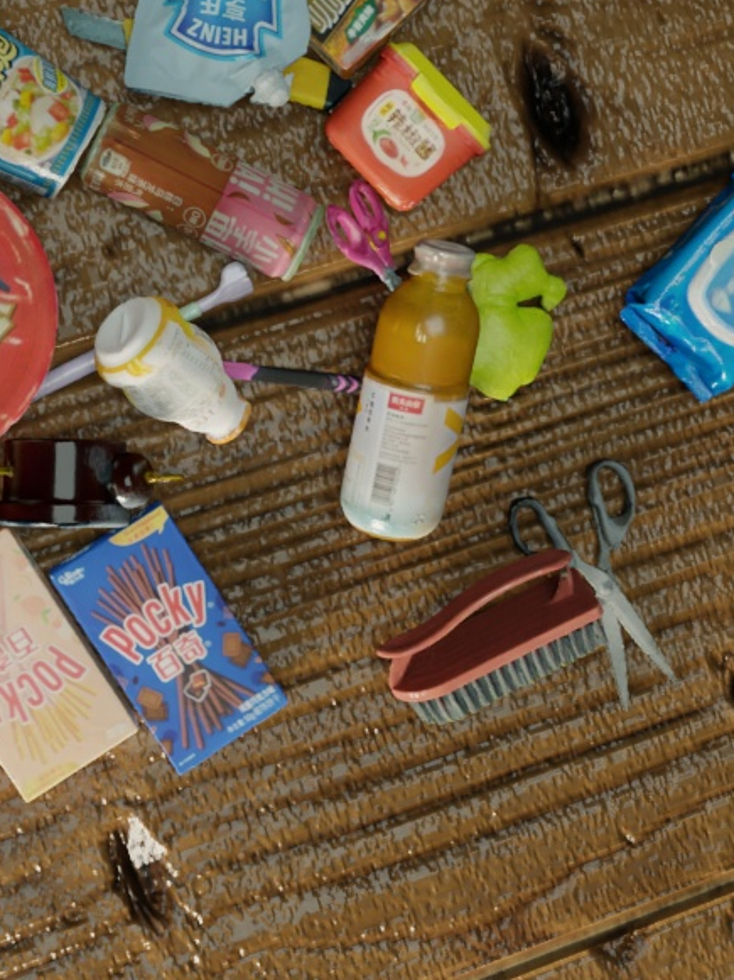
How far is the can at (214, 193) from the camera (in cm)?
97.5
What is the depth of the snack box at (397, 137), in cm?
99.0
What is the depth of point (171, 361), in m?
0.93
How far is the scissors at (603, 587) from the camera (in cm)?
105.5
